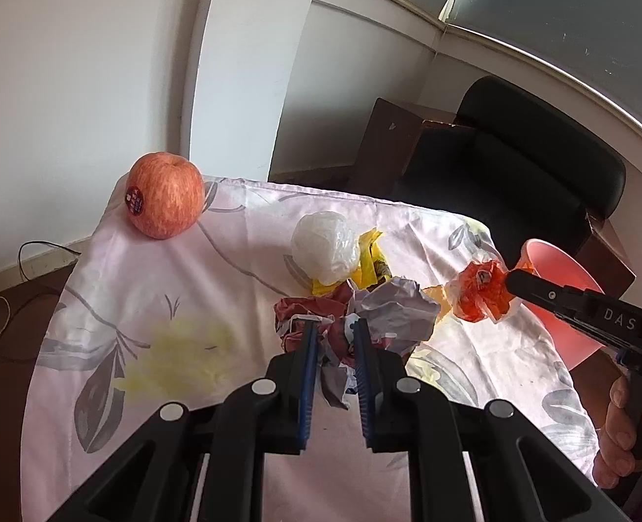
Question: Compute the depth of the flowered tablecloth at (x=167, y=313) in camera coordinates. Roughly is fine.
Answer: 8 inches or so.

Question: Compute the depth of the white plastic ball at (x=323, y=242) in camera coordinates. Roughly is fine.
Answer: 9 inches or so.

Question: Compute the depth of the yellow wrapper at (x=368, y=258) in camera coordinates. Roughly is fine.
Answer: 10 inches or so.

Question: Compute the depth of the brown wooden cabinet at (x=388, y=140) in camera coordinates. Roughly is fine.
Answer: 34 inches or so.

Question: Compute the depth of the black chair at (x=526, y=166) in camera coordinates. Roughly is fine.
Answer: 37 inches or so.

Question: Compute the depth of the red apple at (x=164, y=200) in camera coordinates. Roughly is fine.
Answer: 9 inches or so.

